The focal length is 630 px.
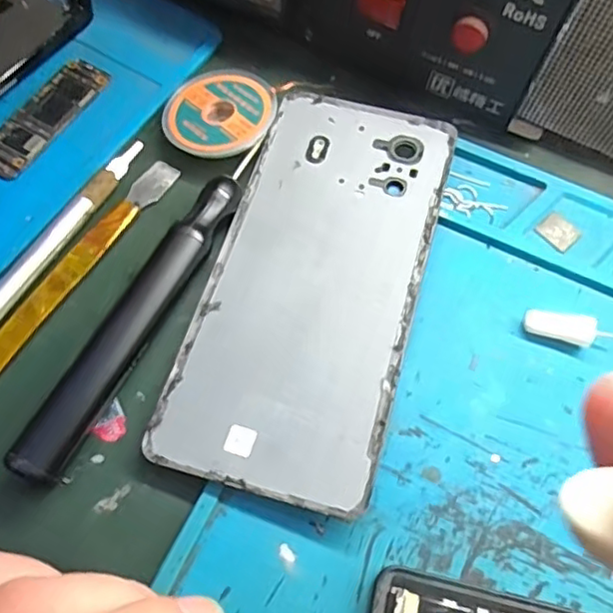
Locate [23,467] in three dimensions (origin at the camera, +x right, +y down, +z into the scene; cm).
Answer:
(-8.3, 4.7, 18.4)

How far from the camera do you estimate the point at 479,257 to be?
0.784ft

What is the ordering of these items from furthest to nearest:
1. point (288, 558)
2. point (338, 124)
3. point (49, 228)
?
1. point (338, 124)
2. point (49, 228)
3. point (288, 558)

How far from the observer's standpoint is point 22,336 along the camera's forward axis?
0.216 m

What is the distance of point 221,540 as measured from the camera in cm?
19.2

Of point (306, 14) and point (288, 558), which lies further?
point (306, 14)

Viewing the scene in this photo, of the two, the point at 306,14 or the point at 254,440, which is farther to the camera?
the point at 306,14

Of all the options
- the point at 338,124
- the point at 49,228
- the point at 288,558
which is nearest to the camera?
the point at 288,558

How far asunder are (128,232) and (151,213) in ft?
0.039

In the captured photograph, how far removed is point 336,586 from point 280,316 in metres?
0.088

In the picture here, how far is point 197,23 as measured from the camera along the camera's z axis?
0.278 metres

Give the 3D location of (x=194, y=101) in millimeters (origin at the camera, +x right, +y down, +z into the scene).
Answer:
(-46, -83, 255)

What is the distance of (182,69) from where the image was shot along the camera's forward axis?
0.268 metres

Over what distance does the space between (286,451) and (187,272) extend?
7.2 cm

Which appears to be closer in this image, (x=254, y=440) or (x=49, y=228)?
(x=254, y=440)

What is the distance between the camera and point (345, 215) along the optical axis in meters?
0.238

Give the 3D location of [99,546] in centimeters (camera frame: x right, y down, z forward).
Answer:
(-6.3, 7.2, 18.9)

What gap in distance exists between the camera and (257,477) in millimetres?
195

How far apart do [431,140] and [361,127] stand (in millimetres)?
29

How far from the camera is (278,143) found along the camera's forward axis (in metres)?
0.252

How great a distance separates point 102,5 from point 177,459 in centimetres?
20.6

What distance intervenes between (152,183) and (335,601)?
0.540 feet

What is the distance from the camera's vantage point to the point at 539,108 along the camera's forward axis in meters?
0.254
